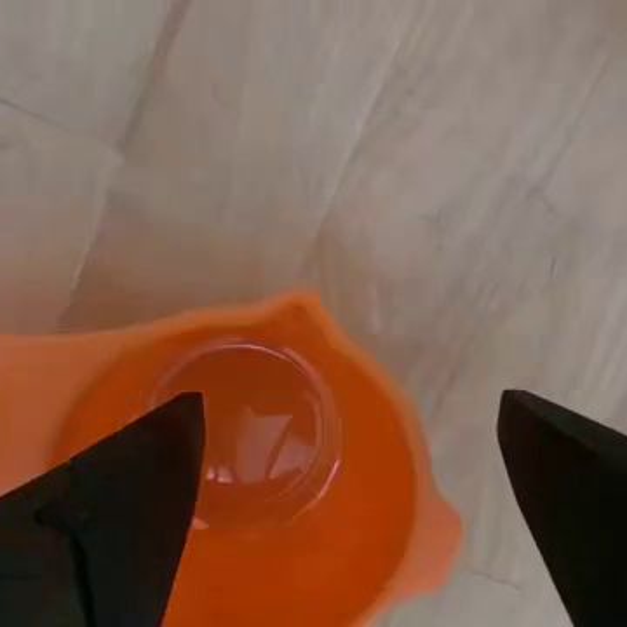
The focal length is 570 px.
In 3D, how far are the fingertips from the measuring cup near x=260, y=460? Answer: 0.039 metres
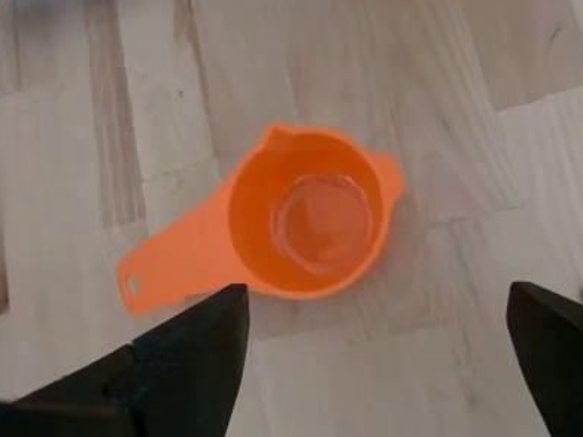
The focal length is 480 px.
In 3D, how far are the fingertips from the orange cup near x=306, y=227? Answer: 0.130 metres
